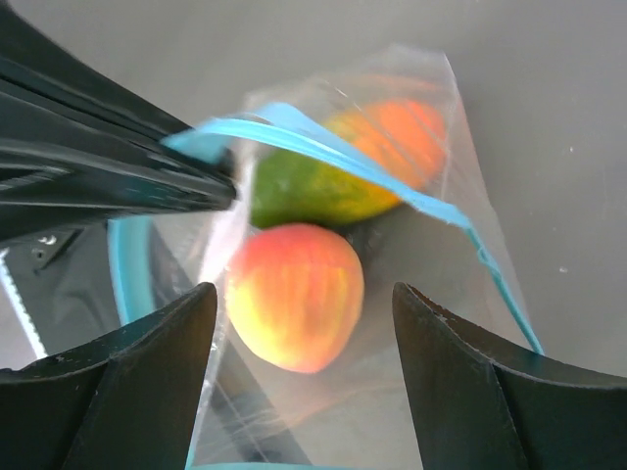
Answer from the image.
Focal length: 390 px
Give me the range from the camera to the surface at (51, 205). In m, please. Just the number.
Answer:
0.098
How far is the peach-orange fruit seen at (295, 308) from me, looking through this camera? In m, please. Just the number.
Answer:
0.180
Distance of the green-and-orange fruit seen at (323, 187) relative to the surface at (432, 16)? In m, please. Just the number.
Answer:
0.143
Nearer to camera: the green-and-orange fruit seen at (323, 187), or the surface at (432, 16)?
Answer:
green-and-orange fruit seen at (323, 187)
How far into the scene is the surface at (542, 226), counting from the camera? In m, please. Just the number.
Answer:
0.211
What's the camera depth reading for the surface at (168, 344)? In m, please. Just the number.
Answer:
0.097
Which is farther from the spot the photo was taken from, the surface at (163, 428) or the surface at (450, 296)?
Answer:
surface at (450, 296)
